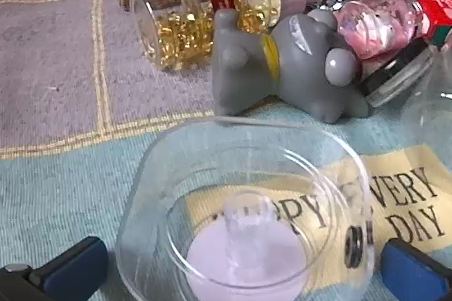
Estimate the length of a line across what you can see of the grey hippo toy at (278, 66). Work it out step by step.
True size ≈ 6.3 cm
Opposite edges: (211, 66), (358, 66)
Size in pixels = 358 - 211 = 147 px
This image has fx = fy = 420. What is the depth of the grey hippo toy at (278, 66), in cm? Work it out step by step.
Distance from the camera = focal length · true size / size in pixels = 420 · 6.3 / 147 = 18.0 cm
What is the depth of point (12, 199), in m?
0.16
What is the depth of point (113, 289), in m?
0.14
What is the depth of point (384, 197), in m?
0.17
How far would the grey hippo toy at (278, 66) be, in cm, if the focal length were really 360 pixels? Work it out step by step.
Distance from the camera = focal length · true size / size in pixels = 360 · 6.3 / 147 = 15.4 cm
